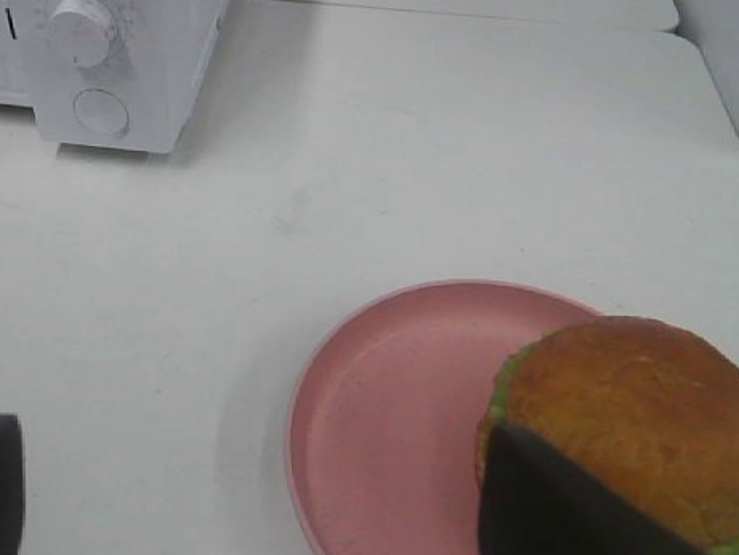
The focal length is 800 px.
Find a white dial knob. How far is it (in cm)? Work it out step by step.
Location: (80, 24)
Edges: (65, 59), (98, 2)
Size in the image = sqrt((98 - 65)^2 + (59 - 2)^2) = 66 px
Real size ≈ 3.8 cm
Distance = focal length * real size / size in the image = 800 * 3.8 / 66 = 46.1 cm
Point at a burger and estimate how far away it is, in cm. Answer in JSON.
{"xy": [634, 397], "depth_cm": 30.4}
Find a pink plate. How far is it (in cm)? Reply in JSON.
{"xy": [391, 400], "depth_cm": 40.5}
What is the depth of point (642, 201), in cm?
52.1
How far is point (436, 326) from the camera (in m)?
0.434
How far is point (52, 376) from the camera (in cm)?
42.6
